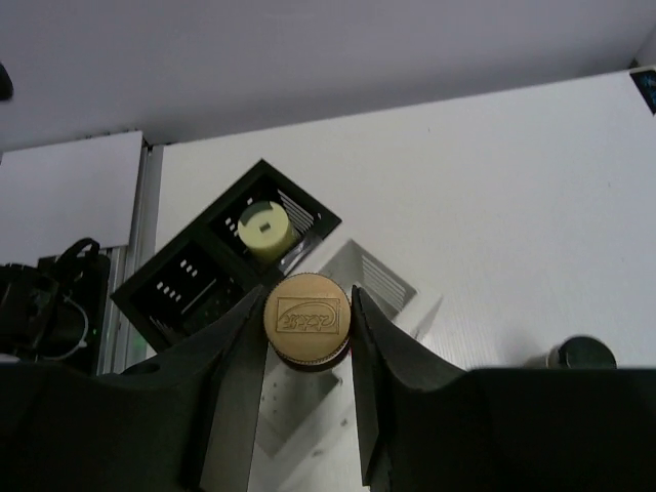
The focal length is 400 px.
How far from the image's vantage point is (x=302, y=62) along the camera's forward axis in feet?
1.732

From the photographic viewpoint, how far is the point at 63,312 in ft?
1.416

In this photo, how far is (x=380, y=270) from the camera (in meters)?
0.346

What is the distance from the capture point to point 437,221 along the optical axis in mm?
484

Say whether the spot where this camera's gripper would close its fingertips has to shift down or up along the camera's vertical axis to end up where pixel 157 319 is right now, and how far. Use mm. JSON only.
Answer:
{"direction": "down", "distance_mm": 45}

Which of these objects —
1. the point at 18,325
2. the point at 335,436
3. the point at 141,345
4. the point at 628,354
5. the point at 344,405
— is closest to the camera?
the point at 344,405

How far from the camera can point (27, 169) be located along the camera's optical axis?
1.940 ft

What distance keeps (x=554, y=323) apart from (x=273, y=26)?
0.465m

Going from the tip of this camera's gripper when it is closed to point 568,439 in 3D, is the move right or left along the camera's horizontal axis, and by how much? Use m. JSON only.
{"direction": "right", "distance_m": 0.025}

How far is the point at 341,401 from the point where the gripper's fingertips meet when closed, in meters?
0.168

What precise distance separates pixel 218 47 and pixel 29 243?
36.4 cm

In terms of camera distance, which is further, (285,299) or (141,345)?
(141,345)

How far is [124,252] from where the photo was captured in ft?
1.717

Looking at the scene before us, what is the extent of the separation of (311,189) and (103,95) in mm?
315

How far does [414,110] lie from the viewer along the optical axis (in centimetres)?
55.9

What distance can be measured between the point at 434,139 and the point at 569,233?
20.2 centimetres

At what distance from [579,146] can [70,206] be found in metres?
0.684

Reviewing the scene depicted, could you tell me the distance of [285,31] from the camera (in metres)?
0.487

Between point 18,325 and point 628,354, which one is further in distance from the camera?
point 628,354

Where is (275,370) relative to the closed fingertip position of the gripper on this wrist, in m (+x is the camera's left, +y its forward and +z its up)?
(0.048, 0.263, -0.105)

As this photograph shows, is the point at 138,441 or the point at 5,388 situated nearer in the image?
the point at 5,388

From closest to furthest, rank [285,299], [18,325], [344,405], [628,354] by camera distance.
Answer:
[285,299], [344,405], [18,325], [628,354]

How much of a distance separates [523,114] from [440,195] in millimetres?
172

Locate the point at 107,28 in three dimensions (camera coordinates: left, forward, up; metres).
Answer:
(0.256, 0.460, 0.259)

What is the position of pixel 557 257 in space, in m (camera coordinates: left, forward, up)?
(-0.258, 0.449, -0.006)

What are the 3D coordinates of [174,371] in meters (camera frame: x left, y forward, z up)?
(0.028, 0.074, -0.022)

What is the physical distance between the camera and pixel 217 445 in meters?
0.079
